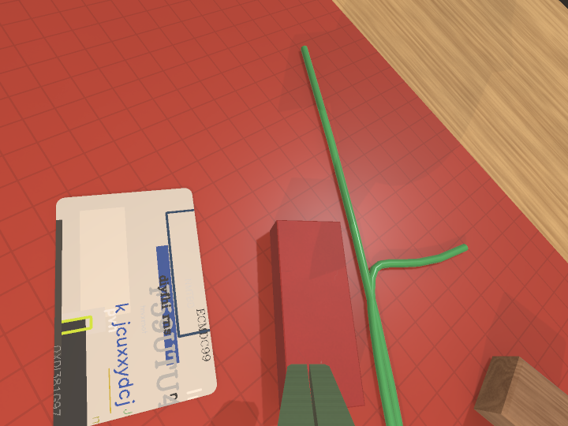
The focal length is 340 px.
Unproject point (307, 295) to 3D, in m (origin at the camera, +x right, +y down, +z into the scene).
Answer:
(0.009, 0.033, 0.136)

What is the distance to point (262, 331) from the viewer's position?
5.56 inches

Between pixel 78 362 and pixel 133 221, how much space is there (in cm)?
5.6

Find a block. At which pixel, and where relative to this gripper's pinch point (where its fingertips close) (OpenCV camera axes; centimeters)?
(314, 304), offset (0.5, -1.3, 2.9)

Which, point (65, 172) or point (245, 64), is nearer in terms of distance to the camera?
point (65, 172)

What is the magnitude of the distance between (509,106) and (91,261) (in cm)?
27.3

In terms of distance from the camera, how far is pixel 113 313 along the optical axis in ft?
0.425

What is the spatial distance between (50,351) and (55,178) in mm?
69

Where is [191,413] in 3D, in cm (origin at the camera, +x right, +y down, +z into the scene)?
(-3.4, 7.3, 12.4)

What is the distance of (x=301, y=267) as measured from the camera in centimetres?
14.0

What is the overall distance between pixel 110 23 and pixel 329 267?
0.559 ft

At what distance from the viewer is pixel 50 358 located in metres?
0.120

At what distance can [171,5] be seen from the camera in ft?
0.643

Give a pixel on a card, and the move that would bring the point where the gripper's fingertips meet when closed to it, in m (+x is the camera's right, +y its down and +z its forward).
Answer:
(128, 307), offset (-0.067, -0.013, 0.025)

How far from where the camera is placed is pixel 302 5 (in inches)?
8.82

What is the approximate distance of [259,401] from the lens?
0.131 metres

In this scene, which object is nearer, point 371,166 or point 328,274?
point 328,274

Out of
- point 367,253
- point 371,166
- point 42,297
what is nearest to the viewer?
point 42,297

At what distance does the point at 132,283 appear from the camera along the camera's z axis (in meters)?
0.135
